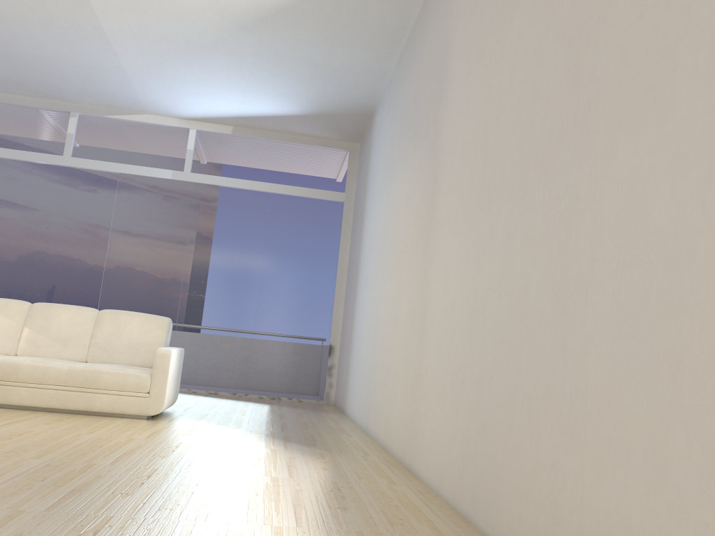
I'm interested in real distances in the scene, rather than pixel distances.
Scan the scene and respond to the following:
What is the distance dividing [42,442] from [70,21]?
4.34 m

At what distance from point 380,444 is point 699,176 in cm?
369

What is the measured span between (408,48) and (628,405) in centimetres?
460

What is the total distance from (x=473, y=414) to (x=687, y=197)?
5.03 ft

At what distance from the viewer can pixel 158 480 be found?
9.24 ft

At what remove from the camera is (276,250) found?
328 inches

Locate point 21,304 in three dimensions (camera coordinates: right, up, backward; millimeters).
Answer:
(-2962, -323, -5454)

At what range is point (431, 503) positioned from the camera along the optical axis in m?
2.89

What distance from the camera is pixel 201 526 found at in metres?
2.17

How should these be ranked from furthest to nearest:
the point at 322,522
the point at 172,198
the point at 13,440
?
the point at 172,198, the point at 13,440, the point at 322,522

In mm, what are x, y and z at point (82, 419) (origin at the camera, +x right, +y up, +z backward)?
(-2025, -1111, -4552)

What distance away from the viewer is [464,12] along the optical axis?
145 inches

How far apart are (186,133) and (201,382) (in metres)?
3.45

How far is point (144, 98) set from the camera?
25.4ft

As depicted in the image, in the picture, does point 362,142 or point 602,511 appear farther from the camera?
point 362,142

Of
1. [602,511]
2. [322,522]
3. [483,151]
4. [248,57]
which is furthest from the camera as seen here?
[248,57]

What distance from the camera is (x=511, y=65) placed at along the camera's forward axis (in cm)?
275

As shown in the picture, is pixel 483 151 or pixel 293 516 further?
pixel 483 151

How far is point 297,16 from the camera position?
217 inches

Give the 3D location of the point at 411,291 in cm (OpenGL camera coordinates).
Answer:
(37, -16, -425)

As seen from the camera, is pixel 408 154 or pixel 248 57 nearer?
pixel 408 154

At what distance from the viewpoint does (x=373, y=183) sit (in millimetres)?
6802

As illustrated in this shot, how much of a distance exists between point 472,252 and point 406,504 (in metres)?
1.21
